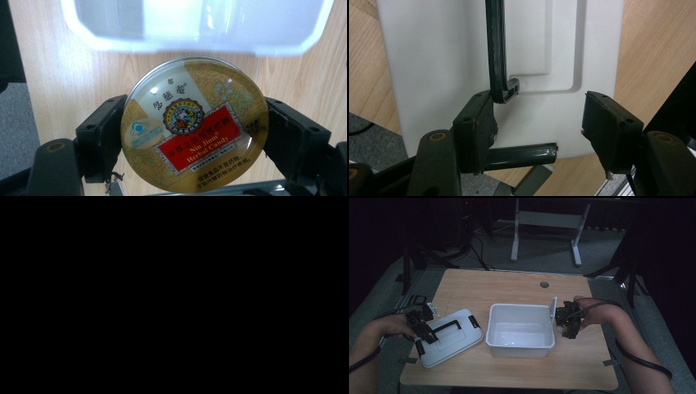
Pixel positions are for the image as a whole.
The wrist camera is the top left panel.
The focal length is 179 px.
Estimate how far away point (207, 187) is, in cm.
8.5
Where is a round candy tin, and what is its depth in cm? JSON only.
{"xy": [194, 126], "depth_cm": 7.6}
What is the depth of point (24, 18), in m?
0.20
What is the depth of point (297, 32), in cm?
27.2
